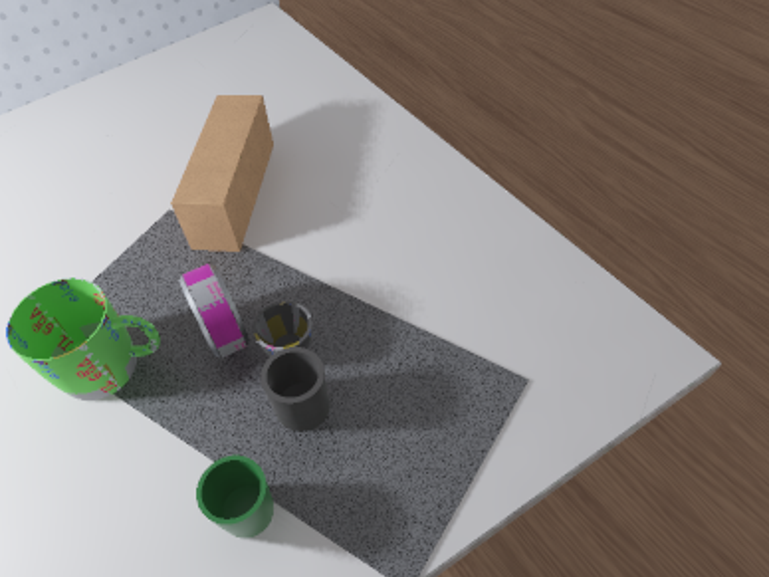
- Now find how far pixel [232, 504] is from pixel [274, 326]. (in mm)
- 173 mm
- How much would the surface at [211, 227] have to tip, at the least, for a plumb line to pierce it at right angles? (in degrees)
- 90°
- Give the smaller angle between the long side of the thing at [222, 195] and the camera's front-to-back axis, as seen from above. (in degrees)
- 8°
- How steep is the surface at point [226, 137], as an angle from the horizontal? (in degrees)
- 0°
